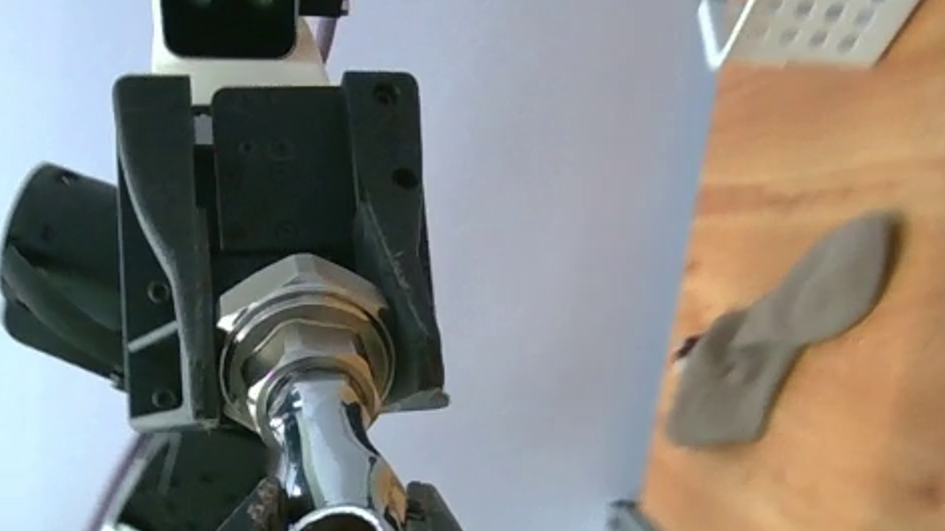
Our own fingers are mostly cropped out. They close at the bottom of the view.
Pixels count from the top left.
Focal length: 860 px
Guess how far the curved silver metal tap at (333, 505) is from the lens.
~13.5 cm
